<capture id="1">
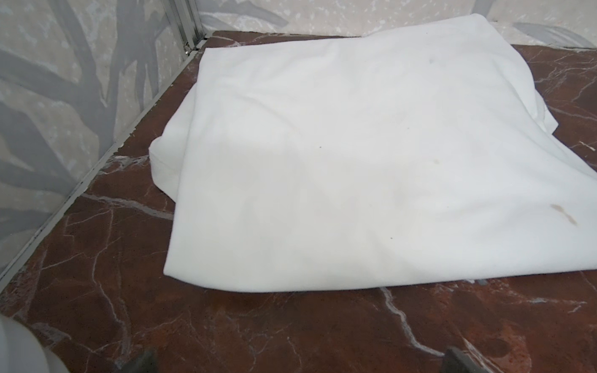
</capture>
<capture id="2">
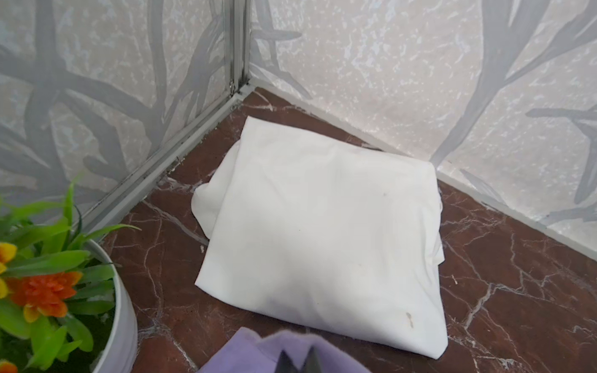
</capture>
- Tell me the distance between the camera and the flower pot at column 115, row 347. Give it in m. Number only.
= 0.171
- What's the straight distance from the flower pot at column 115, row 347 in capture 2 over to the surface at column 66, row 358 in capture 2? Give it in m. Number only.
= 0.025
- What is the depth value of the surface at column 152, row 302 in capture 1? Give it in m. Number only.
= 0.172
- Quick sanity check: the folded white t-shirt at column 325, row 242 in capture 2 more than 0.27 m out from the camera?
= Yes
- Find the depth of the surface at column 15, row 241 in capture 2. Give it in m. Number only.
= 0.136
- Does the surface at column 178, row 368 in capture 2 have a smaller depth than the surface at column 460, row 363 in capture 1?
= No
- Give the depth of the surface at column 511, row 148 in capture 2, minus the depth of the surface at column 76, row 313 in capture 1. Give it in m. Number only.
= 0.264
